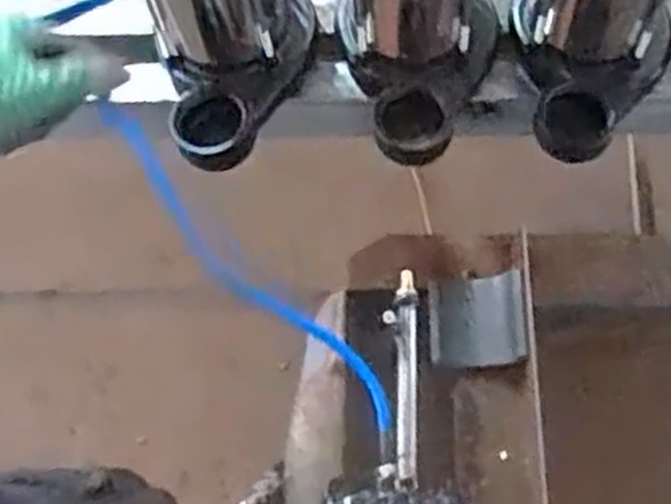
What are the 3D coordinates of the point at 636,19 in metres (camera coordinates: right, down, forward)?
(0.209, -0.161, 0.592)

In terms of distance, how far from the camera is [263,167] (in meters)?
1.316

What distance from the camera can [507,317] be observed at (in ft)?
1.935

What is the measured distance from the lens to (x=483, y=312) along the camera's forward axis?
0.599m

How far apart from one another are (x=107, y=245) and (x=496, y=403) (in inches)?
36.25

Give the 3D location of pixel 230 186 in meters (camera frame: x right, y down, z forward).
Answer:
(-0.153, -0.099, 1.331)

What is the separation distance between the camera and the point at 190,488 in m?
1.377

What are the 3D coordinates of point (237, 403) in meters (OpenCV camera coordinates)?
(-0.145, 0.222, 1.413)

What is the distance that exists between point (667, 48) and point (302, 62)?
27.4cm

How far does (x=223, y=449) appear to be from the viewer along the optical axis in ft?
4.575

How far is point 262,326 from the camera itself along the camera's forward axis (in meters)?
1.421

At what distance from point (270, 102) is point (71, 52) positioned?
0.554ft

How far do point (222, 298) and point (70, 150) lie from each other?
323mm

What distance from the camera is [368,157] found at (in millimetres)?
1313

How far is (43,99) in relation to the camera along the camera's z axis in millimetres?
516

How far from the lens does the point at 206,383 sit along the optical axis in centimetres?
142.2
